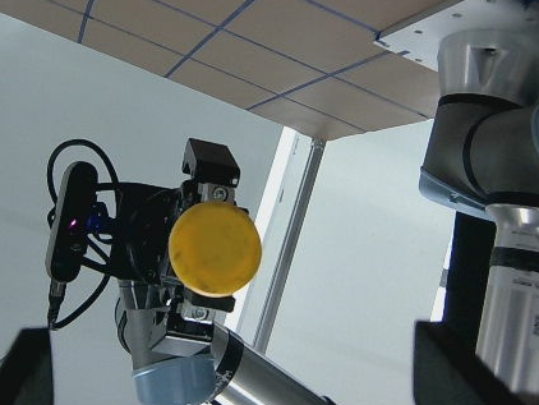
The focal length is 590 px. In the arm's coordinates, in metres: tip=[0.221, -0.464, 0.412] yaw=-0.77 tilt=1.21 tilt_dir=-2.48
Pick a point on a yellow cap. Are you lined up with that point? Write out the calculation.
Yellow cap: pixel (215, 245)
Spot straight below the gripper: above the picture
Offset right in the picture: about -0.010 m
Offset up in the picture: about -0.121 m
Picture right, in the arm's axes = (cos(yaw), sin(yaw)) = (cos(-0.77), sin(-0.77)) = (0.718, -0.696)
Picture up, in the arm's axes = (-sin(yaw), cos(yaw)) = (0.696, 0.718)
Move = offset right * picture right + offset up * picture up = -0.010 * (0.718, -0.696) + (-0.121) * (0.696, 0.718) = (-0.091, -0.080) m
New position = tip + move = (0.221, -0.464) + (-0.091, -0.080) = (0.130, -0.544) m
Distance to move = sqrt((-0.091)^2 + (-0.080)^2) = 0.121 m
Lined up (within 0.02 m)? 0.121 >= 0.02, so no
